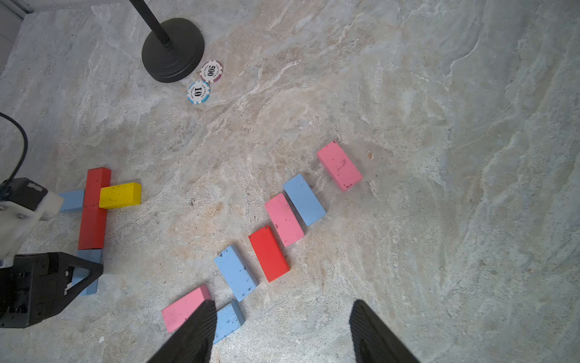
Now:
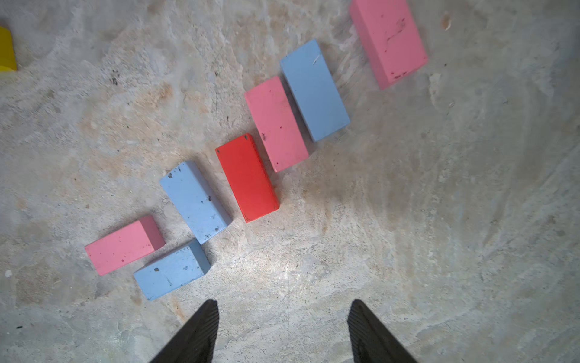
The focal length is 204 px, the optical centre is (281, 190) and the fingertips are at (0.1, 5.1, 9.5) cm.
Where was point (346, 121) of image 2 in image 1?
[323, 213]
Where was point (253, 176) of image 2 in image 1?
[272, 251]
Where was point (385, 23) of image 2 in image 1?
[335, 162]
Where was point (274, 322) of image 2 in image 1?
out of view
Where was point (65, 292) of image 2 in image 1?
[137, 353]
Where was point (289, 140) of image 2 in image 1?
[291, 226]
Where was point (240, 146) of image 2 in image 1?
[263, 233]
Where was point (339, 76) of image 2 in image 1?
[317, 188]
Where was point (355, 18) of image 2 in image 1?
[320, 160]
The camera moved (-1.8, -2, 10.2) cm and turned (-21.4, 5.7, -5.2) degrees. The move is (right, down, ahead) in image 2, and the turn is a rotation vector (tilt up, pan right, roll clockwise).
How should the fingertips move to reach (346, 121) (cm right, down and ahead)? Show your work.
In image 1: (323, 213)
Lens distortion: small
Corrected for the turn = (323, 213) rotated by (21.4, -5.7, 5.2) degrees = (304, 139)
Disparity in x = 304 - 346 = -42 px
Pixels from centre = 304 - 281 = 23 px
Depth = (focal length × move right - pixels from centre × move ahead) / disparity = (204 × (-1.8) - 23 × 10.2) / (-42) = (-367.2 - 234.6) / (-42) = -601.8 / (-42) = 14.3 cm
Right of the camera ≈ 4.5 cm
Down from the camera ≈ -4.5 cm
From the fingertips = (right, down, depth) - fingertips = (4.5, -4.5, 14.3) - (0.1, 5.1, 9.5) = (4.4, -9.6, 4.8) cm
Would the fingertips close on that exact spot? no
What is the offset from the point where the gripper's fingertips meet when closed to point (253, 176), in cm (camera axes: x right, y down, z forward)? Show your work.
In image 1: (272, 251)
Lens distortion: small
Corrected for the turn = (272, 251) rotated by (21.4, -5.7, 5.2) degrees = (250, 171)
Disparity in y = 171 - 176 = -5 px, too small to triangulate
Depth by eye ≈ 16.1 cm
Right of the camera = (x - centre x) × depth / focal length = (253 - 281) × 16.1 / 204 = -2.2 cm
Down from the camera = (y - centre y) × depth / focal length = (176 - 190) × 16.1 / 204 = -1.1 cm
From the fingertips = (right, down, depth) - fingertips = (-2.2, -1.1, 16.1) - (0.1, 5.1, 9.5) = (-2.3, -6.2, 6.6) cm
Would the fingertips close on that exact spot? no
